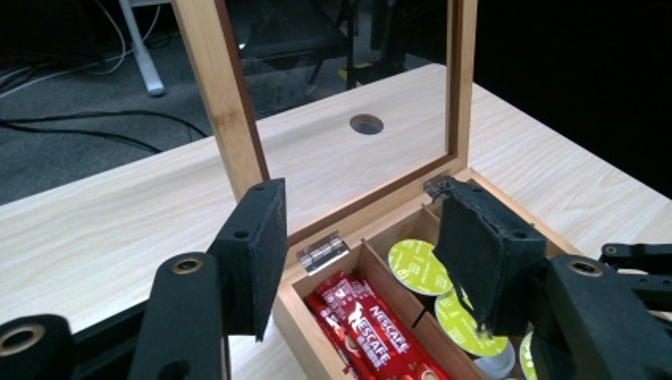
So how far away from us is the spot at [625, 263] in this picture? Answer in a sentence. The spot at [625, 263] appears at a camera distance of 21.7cm.
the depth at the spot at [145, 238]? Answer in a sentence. The scene depth at the spot at [145, 238] is 34.5cm.
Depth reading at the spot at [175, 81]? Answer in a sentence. The camera sees the spot at [175, 81] at a depth of 164.7cm.
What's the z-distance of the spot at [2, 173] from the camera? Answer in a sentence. The spot at [2, 173] is at a depth of 117.9cm.
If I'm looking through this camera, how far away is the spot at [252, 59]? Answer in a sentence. From the viewpoint of this photo, the spot at [252, 59] is 18.9cm away.
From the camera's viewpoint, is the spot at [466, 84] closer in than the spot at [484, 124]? yep
